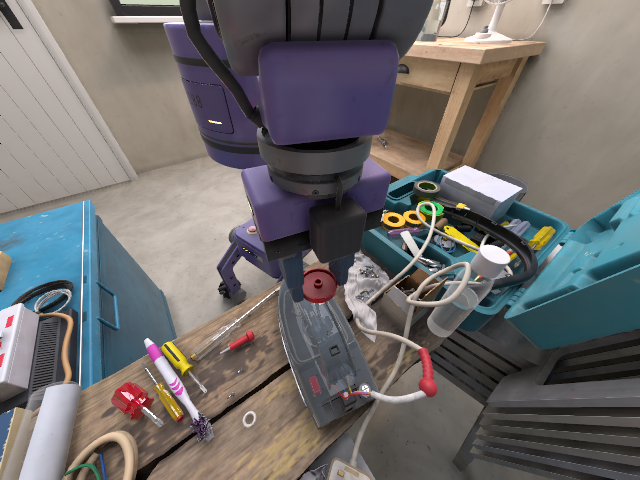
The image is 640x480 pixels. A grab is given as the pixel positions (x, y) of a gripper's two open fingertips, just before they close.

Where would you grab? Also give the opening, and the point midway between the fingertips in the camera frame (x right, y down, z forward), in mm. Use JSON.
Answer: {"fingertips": [[119, 425], [158, 386]], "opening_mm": 47, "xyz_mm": [-222, 204, 283]}

